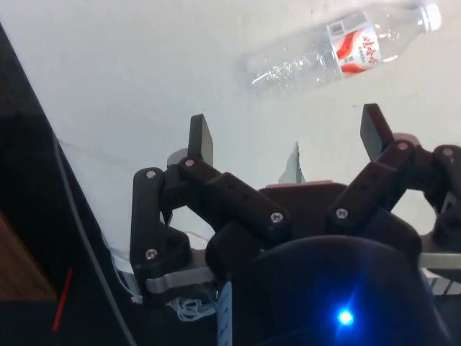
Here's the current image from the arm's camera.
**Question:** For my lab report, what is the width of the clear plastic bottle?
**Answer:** 69 mm.

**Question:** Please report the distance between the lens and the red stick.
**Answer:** 1120 mm.

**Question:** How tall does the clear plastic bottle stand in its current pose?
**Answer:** 65 mm.

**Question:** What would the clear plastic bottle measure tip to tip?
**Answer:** 238 mm.

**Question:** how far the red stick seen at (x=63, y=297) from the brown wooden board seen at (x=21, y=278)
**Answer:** 125 mm.

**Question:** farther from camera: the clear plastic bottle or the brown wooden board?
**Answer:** The brown wooden board.

